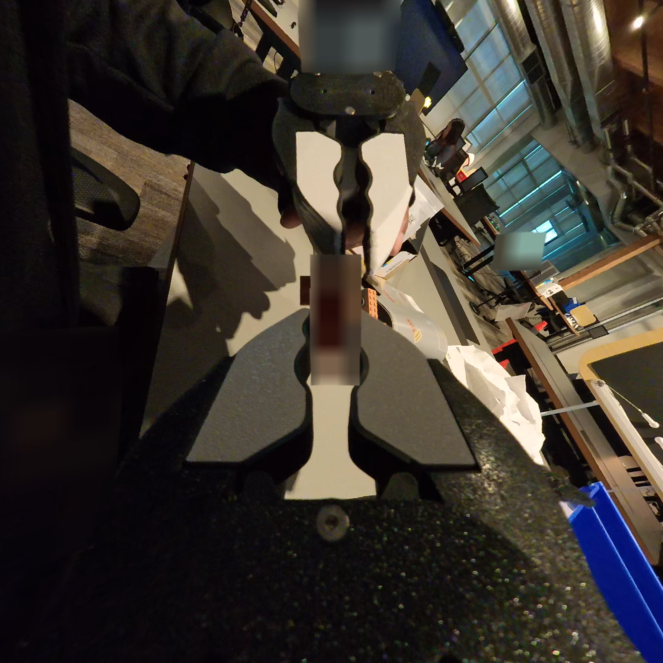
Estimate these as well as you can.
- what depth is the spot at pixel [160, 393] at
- roughly 0.181 meters
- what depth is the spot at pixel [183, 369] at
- roughly 0.197 meters
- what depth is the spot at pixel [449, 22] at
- roughly 4.164 meters
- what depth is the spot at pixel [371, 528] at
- roughly 0.049 meters
